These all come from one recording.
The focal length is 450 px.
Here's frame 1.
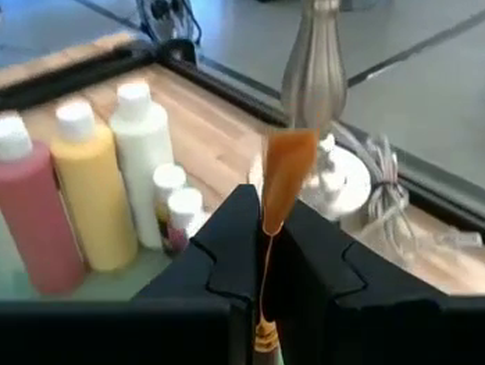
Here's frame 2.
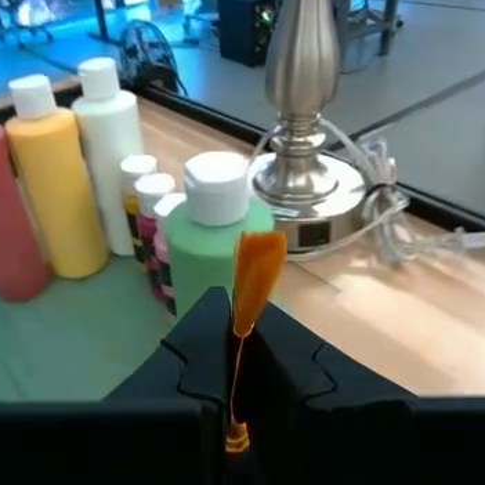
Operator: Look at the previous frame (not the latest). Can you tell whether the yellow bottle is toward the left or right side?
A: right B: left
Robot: B
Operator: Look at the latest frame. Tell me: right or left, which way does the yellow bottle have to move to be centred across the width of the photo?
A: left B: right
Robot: B
